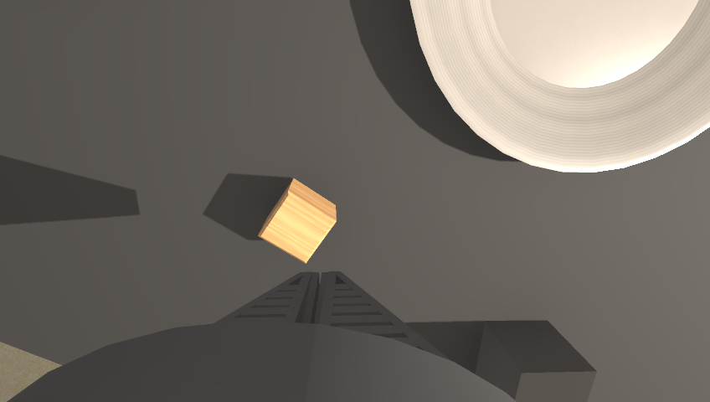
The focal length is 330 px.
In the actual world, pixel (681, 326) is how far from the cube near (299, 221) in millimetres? About 288 millimeters.
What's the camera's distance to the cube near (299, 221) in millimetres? About 164 millimeters.
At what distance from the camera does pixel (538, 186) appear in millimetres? About 198 millimeters.
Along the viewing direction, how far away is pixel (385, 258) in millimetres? About 205 millimeters.
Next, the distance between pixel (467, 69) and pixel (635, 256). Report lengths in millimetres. About 175 millimeters.
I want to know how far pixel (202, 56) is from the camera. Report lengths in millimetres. About 164 millimeters.
